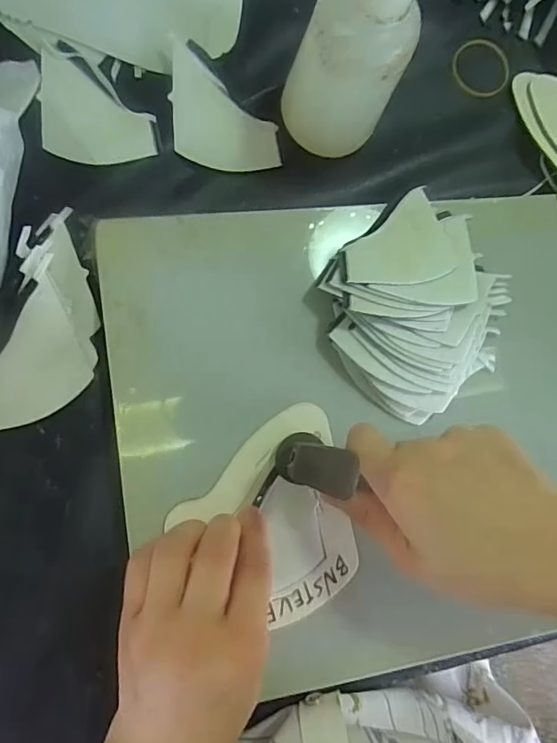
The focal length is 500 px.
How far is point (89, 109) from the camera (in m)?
0.31
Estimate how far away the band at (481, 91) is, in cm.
37.1
